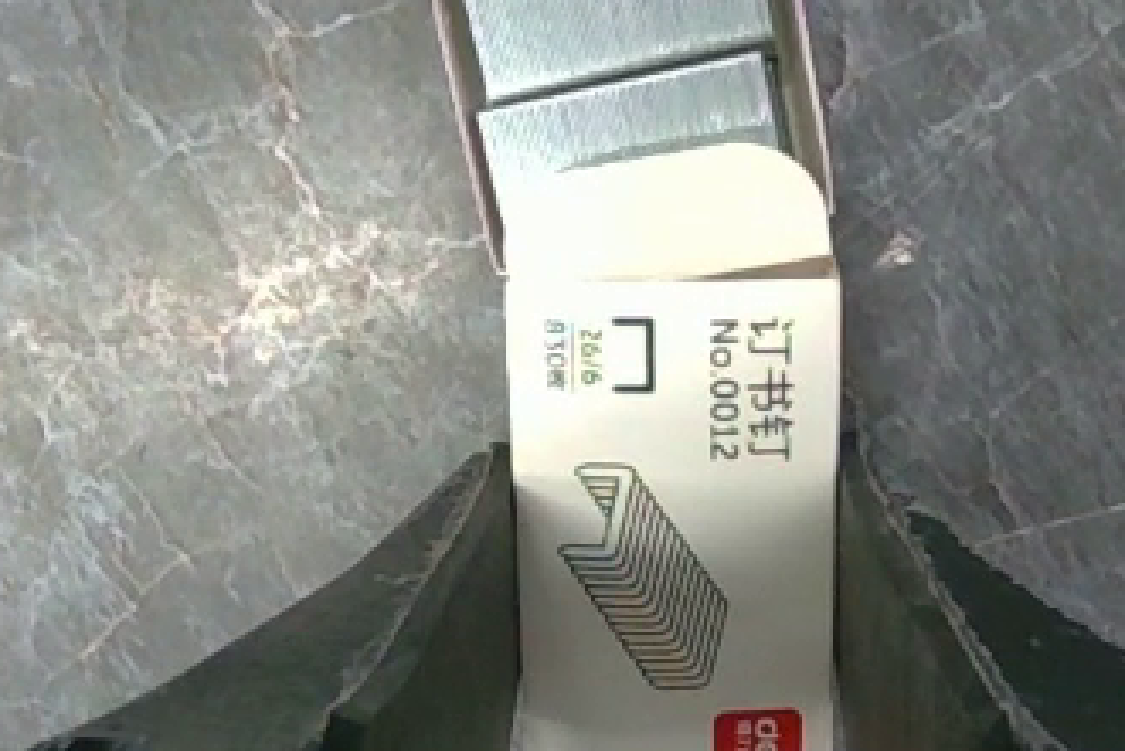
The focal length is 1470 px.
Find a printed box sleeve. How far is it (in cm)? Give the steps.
Position in the image: (674, 613)
Edge pixels: (518, 489), (834, 489)
Size in pixels = 834 - 518 = 316 px
True size: about 2.9 cm
Distance = focal length * true size / size in pixels = 1470 * 2.9 / 316 = 13.5 cm
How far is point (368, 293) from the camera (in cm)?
14.9
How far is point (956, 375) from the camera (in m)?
0.151
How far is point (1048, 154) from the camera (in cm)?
14.6
